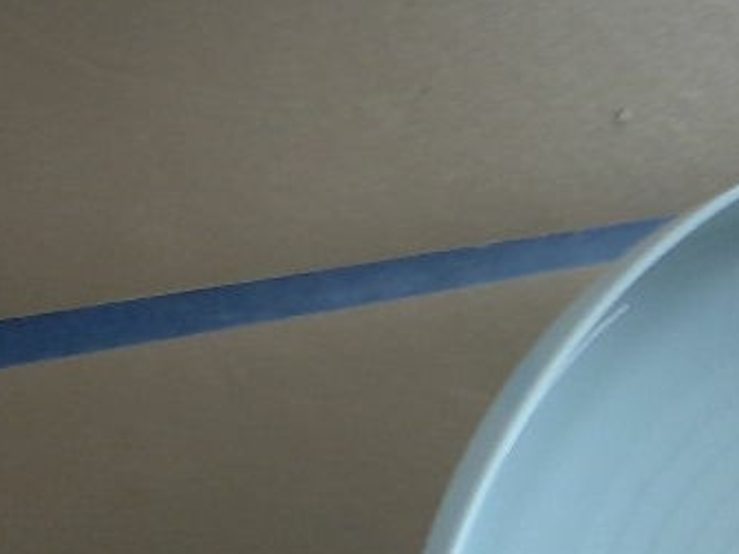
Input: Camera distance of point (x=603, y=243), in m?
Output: approx. 0.300 meters
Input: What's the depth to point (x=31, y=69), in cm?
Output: approx. 22.8 centimeters
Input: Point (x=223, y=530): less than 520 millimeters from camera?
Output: yes
